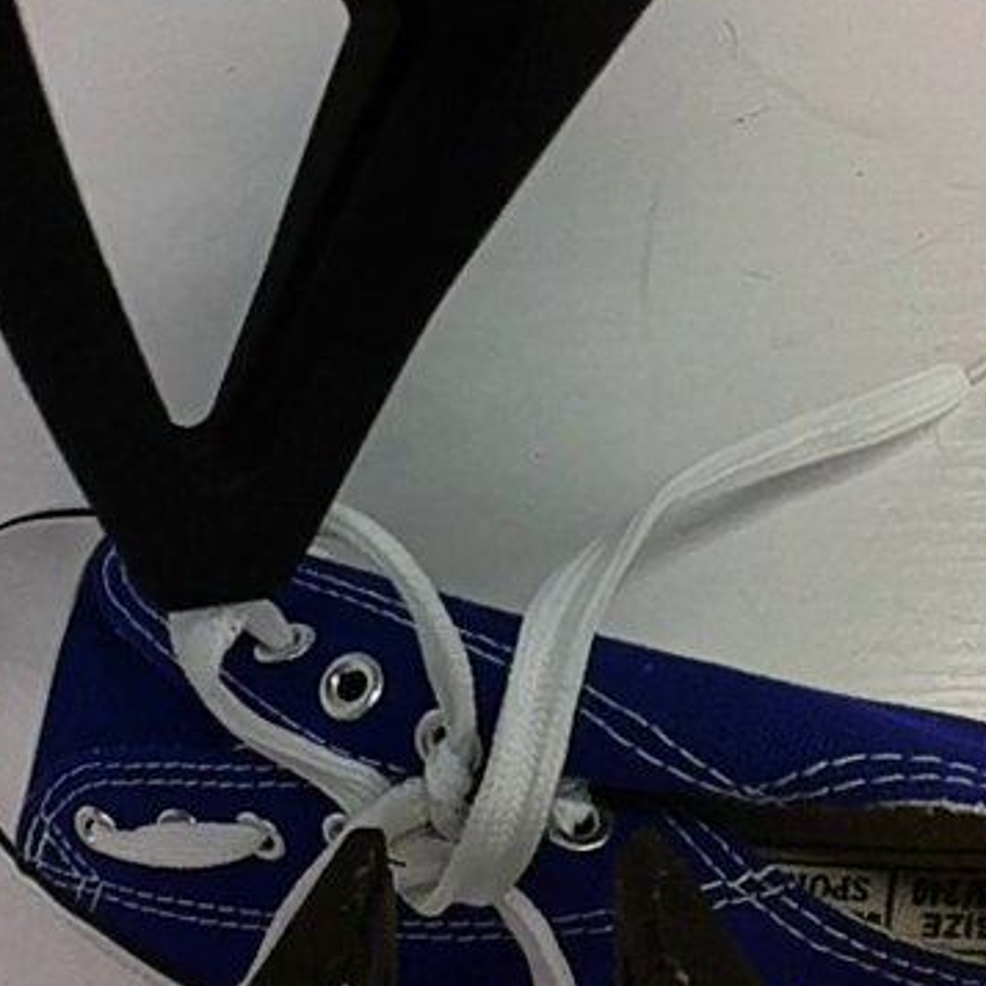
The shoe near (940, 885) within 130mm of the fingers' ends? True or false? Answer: True.
